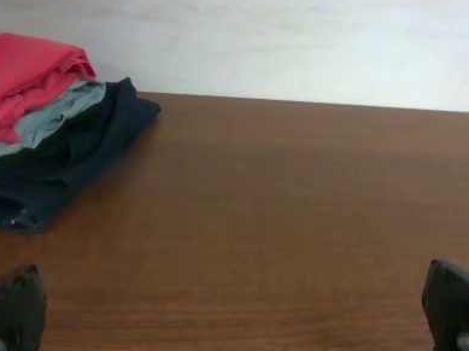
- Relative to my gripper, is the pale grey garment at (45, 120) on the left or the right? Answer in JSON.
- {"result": "left"}
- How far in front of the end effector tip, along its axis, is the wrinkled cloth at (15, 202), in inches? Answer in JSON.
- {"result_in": 8.4}
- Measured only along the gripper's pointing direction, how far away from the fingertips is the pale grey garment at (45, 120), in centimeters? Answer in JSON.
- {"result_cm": 30.2}
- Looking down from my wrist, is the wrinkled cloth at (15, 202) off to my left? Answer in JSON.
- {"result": true}
